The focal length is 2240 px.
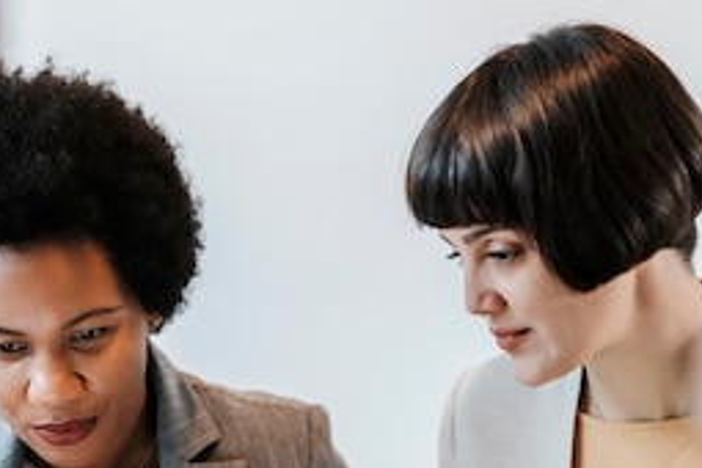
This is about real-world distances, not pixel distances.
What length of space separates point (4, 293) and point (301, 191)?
3.86 ft

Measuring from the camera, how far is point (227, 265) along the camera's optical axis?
129 inches

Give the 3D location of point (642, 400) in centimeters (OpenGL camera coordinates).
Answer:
(29, -16, -221)

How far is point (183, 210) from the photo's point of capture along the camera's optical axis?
7.18 feet

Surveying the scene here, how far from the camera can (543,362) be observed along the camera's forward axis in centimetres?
211

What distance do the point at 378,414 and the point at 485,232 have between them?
1134 mm

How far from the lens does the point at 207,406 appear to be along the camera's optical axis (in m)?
2.18

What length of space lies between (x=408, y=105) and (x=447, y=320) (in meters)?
0.30

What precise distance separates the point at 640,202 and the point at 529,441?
12.1 inches

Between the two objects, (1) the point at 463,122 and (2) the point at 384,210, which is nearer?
(1) the point at 463,122

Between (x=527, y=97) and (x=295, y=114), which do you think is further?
(x=295, y=114)

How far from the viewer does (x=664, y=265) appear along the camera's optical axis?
215 cm

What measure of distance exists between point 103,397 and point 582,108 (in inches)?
20.3

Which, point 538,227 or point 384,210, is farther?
point 384,210

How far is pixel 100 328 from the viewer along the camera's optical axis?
2081mm

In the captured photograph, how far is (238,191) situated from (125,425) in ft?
3.74

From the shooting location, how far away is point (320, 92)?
3.18 m

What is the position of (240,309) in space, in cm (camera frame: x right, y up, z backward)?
(-16, -11, -330)

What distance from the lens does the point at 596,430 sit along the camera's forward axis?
2.24 m

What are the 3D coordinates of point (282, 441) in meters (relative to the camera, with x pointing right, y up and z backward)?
(-0.07, -0.20, -2.17)

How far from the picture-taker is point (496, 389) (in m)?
2.28
